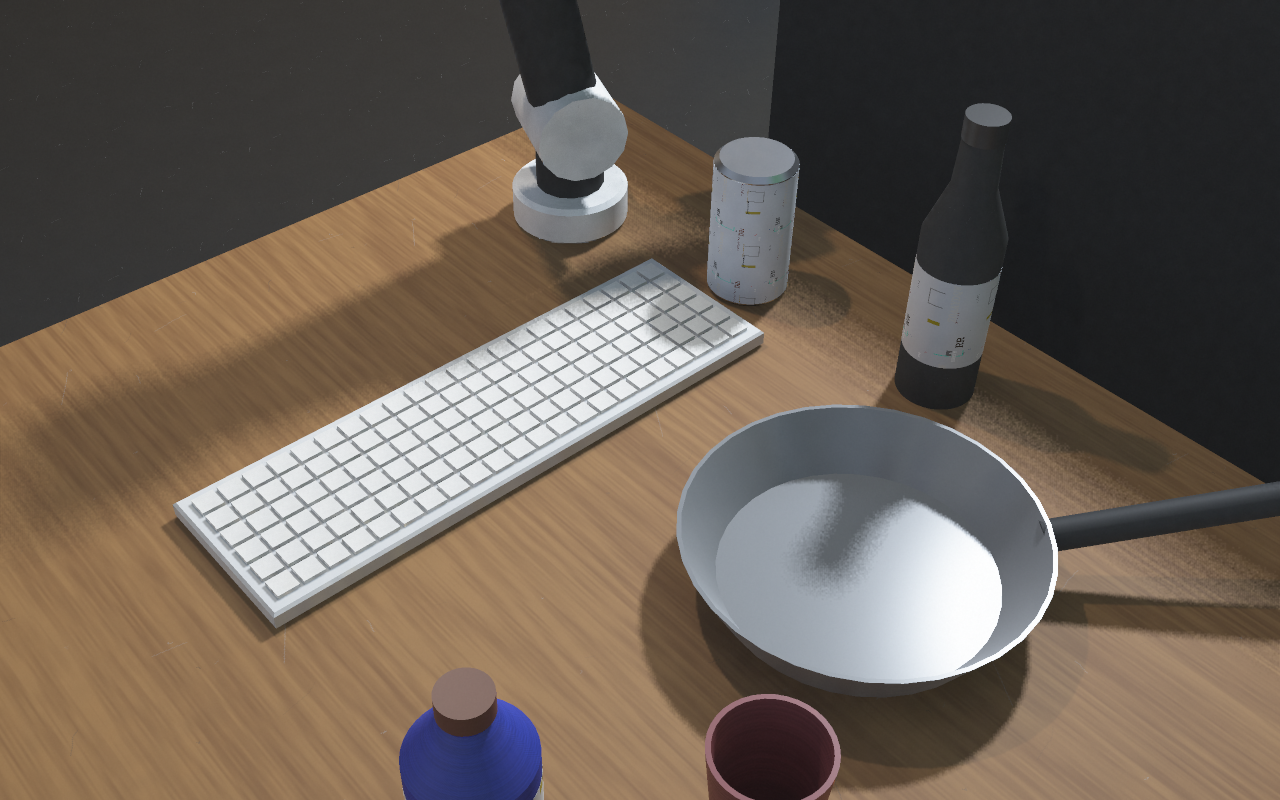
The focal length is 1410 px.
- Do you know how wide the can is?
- 0.06 m
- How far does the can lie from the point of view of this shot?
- 1.08 m
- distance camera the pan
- 0.94 m
